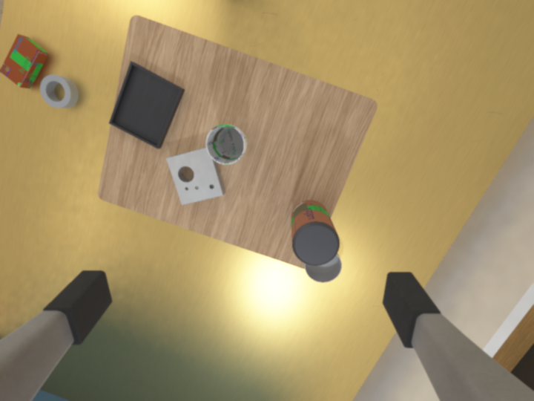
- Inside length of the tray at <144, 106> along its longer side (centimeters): 10
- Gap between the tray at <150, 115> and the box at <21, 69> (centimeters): 13
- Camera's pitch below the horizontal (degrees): 75
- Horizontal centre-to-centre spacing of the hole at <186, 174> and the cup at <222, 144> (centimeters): 10
